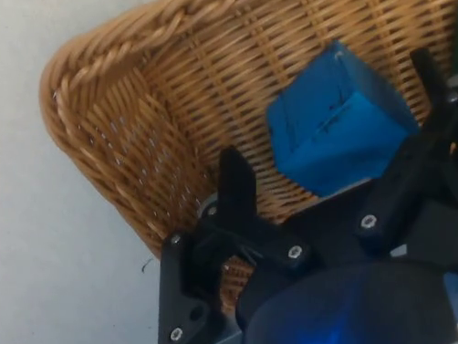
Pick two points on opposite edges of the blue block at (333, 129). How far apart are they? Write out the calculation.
Physical size ~ 6.3 cm
Opposite edges: (291, 179), (380, 76)
Size in pixels = sqrt((380 - 291)**2 + (179 - 76)**2) = 136 px
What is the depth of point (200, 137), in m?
0.296
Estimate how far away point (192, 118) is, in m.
0.288
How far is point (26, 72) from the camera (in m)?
0.289
